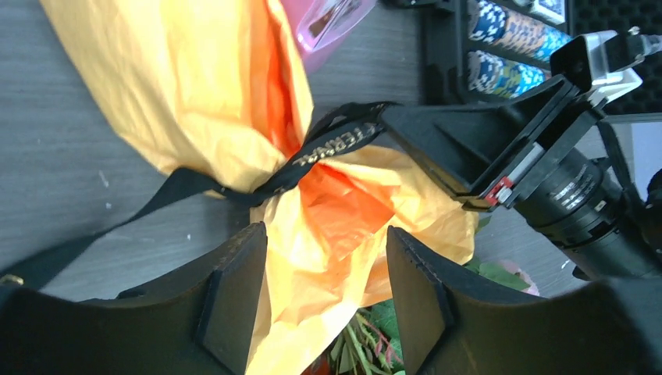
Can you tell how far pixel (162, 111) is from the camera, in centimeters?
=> About 17.9 cm
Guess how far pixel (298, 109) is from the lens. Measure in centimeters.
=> About 22.8 cm
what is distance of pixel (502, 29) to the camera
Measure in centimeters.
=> About 33.6 cm
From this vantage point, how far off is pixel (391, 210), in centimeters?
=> About 27.0 cm
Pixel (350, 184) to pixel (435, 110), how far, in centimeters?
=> About 7.9 cm
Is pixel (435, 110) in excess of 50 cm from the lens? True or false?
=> False
